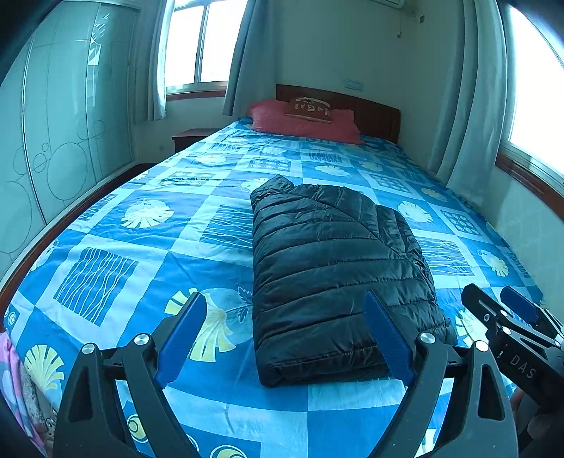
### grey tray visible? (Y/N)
N

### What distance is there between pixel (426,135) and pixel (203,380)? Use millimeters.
1683

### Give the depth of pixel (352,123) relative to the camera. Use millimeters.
1456

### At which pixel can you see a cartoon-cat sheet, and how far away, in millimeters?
cartoon-cat sheet not visible

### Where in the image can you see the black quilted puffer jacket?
(335,274)

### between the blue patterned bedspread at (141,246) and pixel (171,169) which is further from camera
pixel (171,169)

